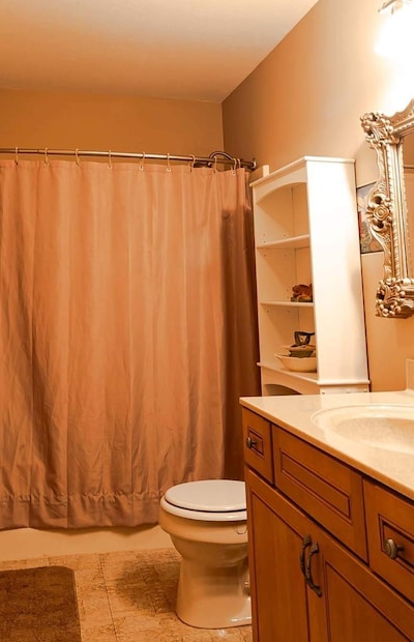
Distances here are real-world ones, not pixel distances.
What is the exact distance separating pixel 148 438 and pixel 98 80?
1986 millimetres

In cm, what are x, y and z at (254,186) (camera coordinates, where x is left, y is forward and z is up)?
(-22, 250, 64)

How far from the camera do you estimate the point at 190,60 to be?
106 inches

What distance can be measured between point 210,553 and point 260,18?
2.24 meters

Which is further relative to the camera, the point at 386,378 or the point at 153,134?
the point at 153,134

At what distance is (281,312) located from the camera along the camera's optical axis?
254 cm

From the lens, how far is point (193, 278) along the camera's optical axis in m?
2.69

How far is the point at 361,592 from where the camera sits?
0.96m

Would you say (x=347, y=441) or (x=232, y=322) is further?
(x=232, y=322)

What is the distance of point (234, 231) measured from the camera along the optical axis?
276cm

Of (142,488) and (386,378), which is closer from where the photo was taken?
(386,378)

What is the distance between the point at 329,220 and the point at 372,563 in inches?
52.4

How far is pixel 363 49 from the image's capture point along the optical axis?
6.23 feet

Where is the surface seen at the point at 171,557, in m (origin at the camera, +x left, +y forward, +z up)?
(0.18, 2.49, -1.14)

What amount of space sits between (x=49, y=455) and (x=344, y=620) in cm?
175

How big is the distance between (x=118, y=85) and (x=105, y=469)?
2129 millimetres

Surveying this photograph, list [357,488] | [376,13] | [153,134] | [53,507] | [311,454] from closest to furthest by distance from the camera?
[357,488]
[311,454]
[376,13]
[53,507]
[153,134]

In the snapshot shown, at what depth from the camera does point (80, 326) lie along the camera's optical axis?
8.18ft

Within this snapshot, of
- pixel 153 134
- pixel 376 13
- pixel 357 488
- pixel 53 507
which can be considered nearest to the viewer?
pixel 357 488

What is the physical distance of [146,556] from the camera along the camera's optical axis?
8.21ft

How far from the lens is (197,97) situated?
10.5ft

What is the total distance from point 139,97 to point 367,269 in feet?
6.30

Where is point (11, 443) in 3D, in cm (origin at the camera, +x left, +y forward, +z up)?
(93, 239, -59)
